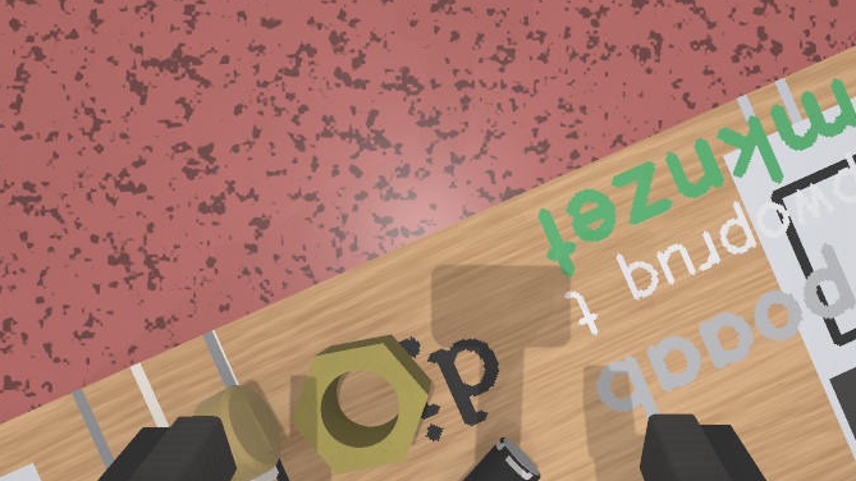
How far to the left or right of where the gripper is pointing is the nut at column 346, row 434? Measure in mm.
Roughly 35 mm left.
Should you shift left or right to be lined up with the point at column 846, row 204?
Pretty sure it's right.
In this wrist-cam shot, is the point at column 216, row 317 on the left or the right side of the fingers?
I'm going with left.
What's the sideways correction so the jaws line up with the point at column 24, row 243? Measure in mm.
Approximately 152 mm left.
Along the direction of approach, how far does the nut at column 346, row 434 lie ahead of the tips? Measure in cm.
Roughly 4.7 cm.
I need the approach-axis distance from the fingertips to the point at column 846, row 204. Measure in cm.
Approximately 10.0 cm.
